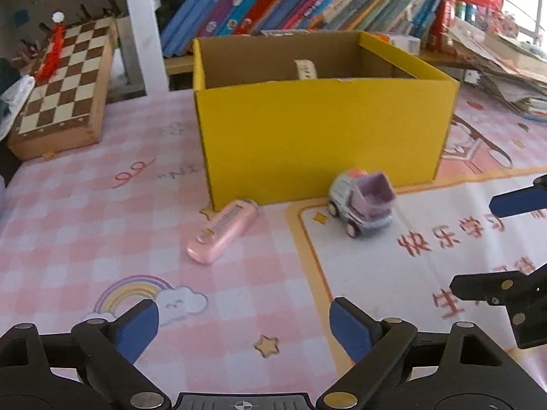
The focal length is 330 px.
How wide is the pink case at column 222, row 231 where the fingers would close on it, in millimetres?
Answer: 27 millimetres
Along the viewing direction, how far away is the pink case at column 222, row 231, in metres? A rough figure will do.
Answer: 0.27 metres
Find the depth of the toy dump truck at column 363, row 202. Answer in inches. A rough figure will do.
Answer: 10 inches
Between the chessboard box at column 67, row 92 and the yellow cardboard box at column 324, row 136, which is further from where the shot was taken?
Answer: the chessboard box
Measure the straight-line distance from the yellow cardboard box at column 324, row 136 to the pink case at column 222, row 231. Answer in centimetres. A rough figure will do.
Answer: 11 centimetres
